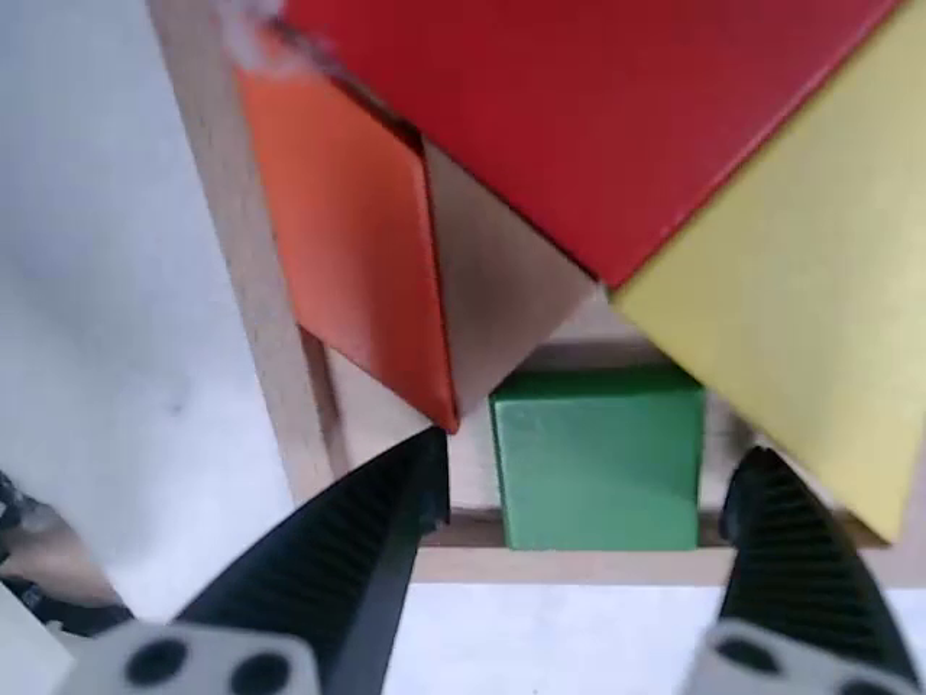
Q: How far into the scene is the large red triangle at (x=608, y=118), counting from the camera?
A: I'd say 9.7 cm.
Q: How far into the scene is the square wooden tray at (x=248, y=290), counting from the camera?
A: I'd say 11.9 cm.
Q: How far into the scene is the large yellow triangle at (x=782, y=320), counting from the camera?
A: I'd say 10.9 cm.
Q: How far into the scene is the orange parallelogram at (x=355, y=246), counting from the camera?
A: I'd say 11.1 cm.
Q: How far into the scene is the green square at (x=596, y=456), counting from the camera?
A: I'd say 12.6 cm.
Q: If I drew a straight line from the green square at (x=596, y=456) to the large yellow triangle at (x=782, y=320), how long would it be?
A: About 4.1 cm.
